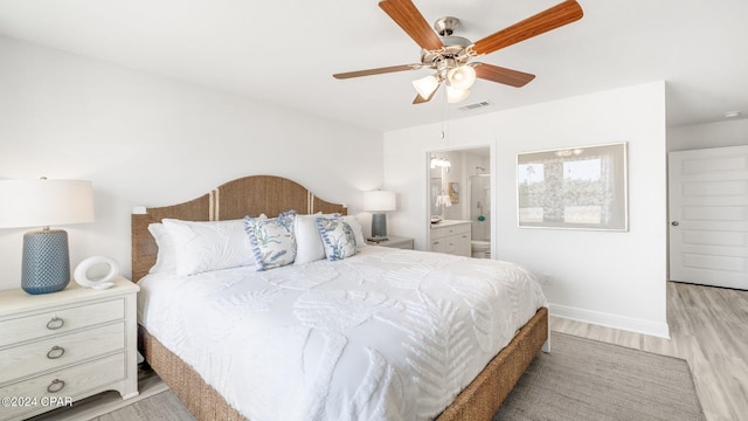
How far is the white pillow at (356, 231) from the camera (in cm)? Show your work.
Edges: (347, 215), (363, 247)
Physical span: about 36.9 cm
Span in pixels = sqrt((363 - 347)^2 + (247 - 215)^2) = 36 px
Focal length: about 320 px
Distance = focal length * physical span / span in pixels = 320 * 36.9 / 36 = 328.0 cm
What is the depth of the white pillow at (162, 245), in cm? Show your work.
Edges: (159, 222), (161, 273)
Physical span: about 38.8 cm
Span in pixels = sqrt((161 - 159)^2 + (273 - 222)^2) = 51 px
Distance = focal length * physical span / span in pixels = 320 * 38.8 / 51 = 243.5 cm
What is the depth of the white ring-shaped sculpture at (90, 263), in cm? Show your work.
Edges: (72, 273), (119, 273)
Physical span: about 28.8 cm
Span in pixels = 119 - 72 = 47 px
Distance = focal length * physical span / span in pixels = 320 * 28.8 / 47 = 196.1 cm
